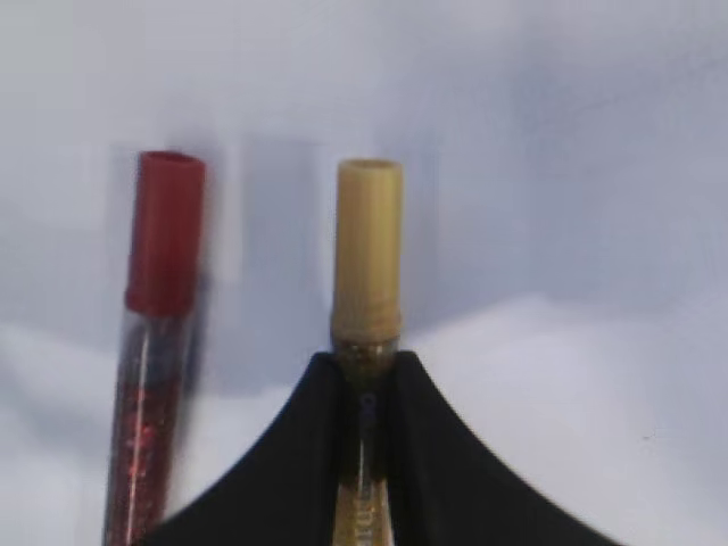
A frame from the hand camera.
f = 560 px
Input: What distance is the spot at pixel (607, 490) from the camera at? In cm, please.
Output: About 14.7 cm.
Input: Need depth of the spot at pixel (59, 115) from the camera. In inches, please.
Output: Somewhere near 4.4 in.
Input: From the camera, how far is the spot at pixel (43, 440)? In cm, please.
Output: Its depth is about 13.8 cm.
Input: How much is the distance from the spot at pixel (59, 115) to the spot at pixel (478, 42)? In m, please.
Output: ~0.084 m
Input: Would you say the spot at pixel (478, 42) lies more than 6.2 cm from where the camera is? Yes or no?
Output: Yes.
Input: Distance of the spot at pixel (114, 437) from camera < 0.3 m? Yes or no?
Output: Yes.
